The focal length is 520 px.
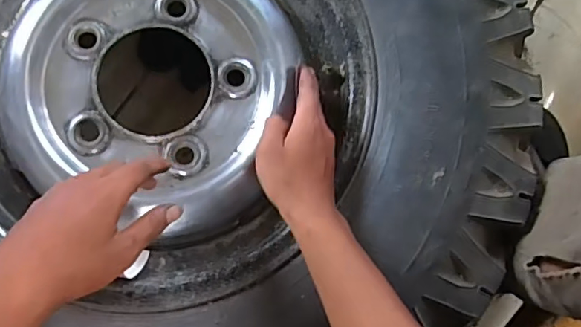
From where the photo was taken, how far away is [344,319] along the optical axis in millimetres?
404

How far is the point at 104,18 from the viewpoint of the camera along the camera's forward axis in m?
0.54

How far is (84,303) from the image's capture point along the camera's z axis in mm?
477

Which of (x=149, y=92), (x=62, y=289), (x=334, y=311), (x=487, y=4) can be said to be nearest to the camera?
(x=62, y=289)

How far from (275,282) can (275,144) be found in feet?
0.42

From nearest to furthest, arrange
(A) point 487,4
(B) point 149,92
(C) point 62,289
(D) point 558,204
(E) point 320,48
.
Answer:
(C) point 62,289
(D) point 558,204
(A) point 487,4
(E) point 320,48
(B) point 149,92

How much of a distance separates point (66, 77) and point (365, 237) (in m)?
0.34

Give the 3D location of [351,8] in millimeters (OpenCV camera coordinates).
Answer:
(64, -161, 536)

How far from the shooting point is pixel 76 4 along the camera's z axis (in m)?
0.53

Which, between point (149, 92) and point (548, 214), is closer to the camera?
point (548, 214)

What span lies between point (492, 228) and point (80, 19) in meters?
0.46

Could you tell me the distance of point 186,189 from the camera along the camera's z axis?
518 millimetres

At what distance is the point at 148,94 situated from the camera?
0.69m

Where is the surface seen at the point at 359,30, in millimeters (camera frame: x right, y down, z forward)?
(72, -137, 534)

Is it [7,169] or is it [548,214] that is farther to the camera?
[7,169]

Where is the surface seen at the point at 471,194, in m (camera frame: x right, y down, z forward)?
(0.172, 0.029, 0.491)

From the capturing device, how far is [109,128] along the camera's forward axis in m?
0.53

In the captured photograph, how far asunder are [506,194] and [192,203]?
1.001 ft

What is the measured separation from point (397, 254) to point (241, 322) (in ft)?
0.50

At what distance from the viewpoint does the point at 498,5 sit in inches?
20.65

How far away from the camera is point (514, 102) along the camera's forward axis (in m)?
0.51

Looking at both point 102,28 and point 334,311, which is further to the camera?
point 102,28
